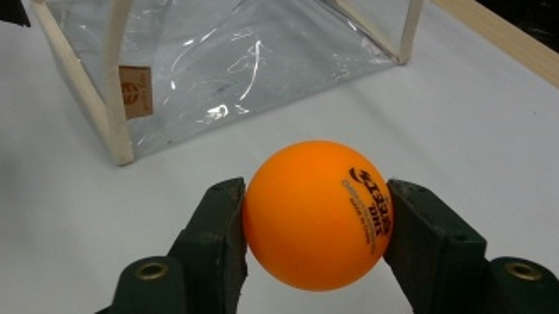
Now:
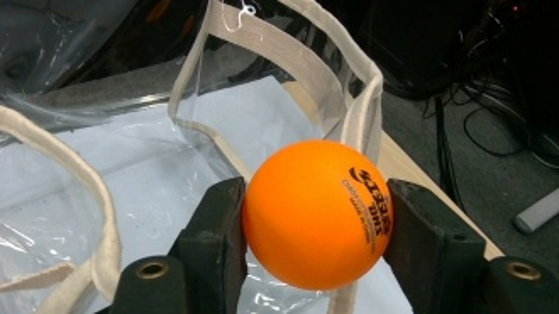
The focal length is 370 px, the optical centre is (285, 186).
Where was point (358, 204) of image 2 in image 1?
moved
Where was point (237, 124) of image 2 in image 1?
out of view
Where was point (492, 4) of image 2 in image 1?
out of view
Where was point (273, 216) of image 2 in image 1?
moved
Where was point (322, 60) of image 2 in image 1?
out of view
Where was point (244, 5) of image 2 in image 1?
out of view
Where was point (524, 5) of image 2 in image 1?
out of view
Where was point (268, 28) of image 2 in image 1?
out of view
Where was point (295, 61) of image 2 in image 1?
out of view
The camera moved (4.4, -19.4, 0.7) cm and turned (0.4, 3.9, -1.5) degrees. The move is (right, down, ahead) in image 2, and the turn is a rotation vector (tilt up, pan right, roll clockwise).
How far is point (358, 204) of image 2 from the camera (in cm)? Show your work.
Match in image 1: it moved, so can't triangulate
Depth by eye ≈ 7.1 cm
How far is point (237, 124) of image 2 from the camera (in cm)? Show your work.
Match in image 1: out of view, so can't triangulate
Depth by eye ≈ 42.0 cm
